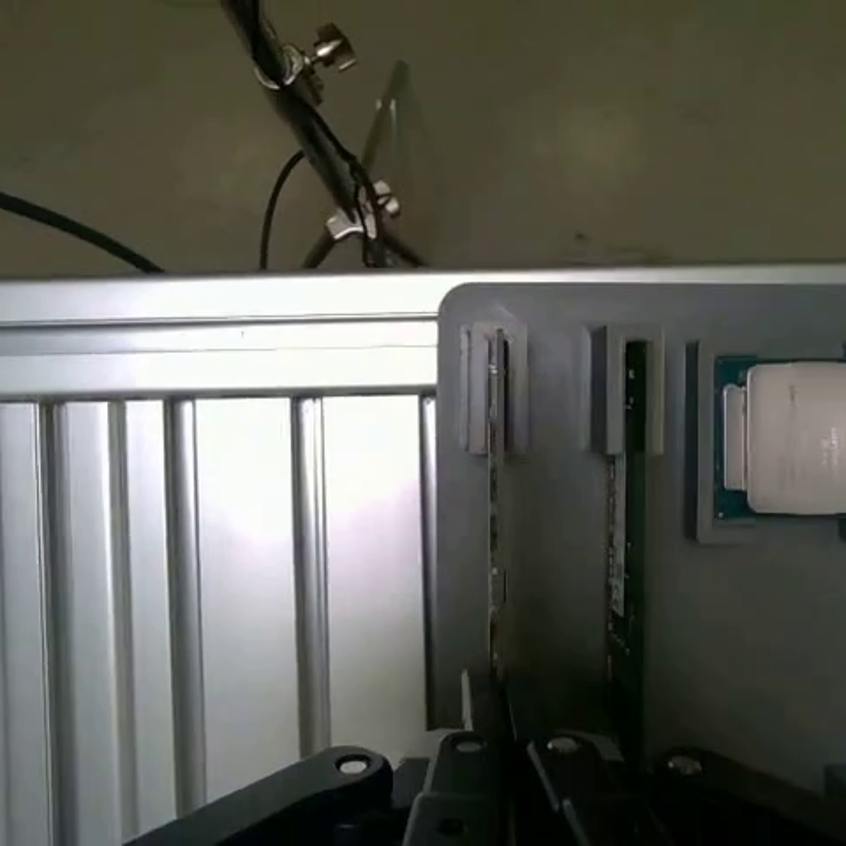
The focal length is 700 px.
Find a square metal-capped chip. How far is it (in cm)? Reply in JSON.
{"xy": [811, 437], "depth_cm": 19.0}
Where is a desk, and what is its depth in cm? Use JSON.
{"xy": [147, 582], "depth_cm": 21.6}
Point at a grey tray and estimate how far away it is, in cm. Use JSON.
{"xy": [801, 670], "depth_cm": 20.5}
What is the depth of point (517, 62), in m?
1.073
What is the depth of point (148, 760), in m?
0.216
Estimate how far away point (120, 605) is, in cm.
21.7
